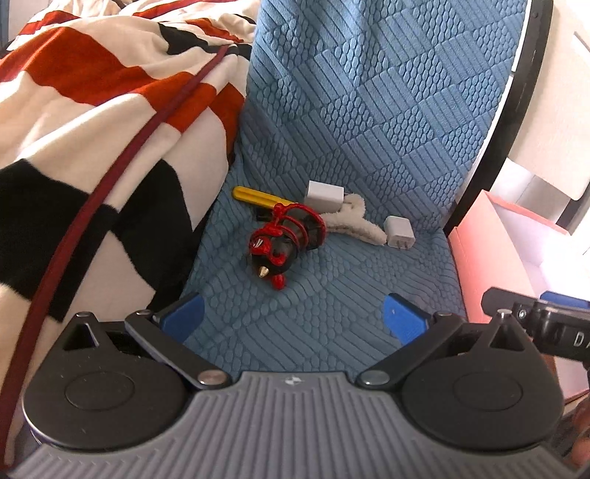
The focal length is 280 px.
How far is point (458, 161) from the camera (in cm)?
35.4
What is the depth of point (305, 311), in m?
0.304
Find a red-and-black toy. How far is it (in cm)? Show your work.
Location: (295, 228)
Opposite edges: (258, 275), (310, 209)
Span in the image = √((310 − 258)² + (275 − 209)²) = 84 px
Real span ≈ 9.7 cm
Distance = focal length × real span ÷ span in the image = 280 × 9.7 ÷ 84 = 32.3 cm
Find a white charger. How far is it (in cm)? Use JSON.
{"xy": [398, 228], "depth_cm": 40.1}
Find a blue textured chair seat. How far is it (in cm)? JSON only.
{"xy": [378, 98], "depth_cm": 32.1}
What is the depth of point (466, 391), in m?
0.048
